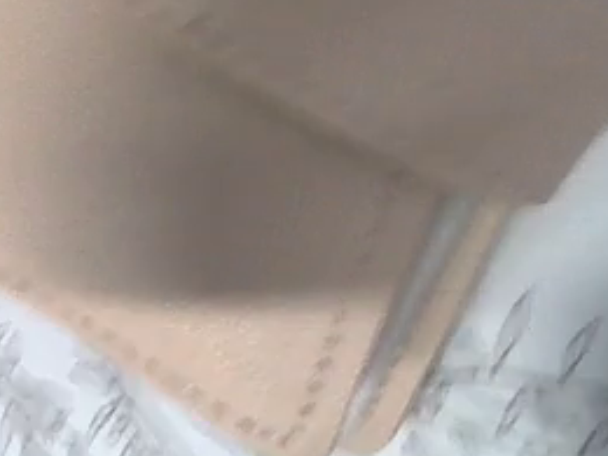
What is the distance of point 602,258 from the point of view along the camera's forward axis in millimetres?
99

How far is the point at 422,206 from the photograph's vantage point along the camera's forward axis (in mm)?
85

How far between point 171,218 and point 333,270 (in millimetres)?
16

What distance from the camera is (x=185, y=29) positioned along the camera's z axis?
3.21 inches

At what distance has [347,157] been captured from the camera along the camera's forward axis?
0.09 meters

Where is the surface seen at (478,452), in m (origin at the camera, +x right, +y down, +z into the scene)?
(0.018, 0.024, 0.114)

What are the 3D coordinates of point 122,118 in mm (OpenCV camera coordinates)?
(-17, -10, 91)

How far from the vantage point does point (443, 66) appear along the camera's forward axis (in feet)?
0.25

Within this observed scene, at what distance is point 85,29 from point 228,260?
0.082ft

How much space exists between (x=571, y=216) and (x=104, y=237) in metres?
0.04

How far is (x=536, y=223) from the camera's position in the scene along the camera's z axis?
0.334 ft

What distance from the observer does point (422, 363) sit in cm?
10.7

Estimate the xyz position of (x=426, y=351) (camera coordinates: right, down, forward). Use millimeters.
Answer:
(12, 13, 107)

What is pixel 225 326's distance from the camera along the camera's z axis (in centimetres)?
9.7

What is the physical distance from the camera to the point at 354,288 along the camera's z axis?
0.09 m
